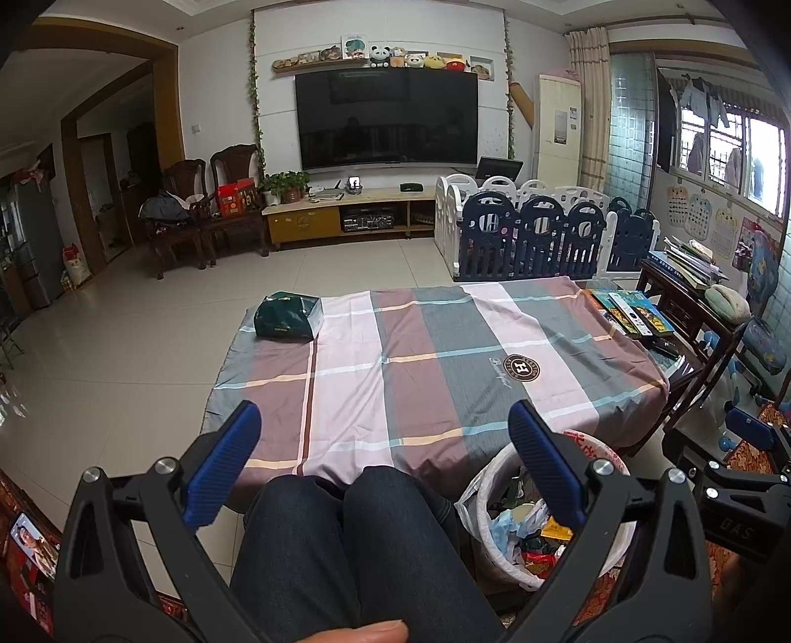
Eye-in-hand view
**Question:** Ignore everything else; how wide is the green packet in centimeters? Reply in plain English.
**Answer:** roughly 11.3 cm

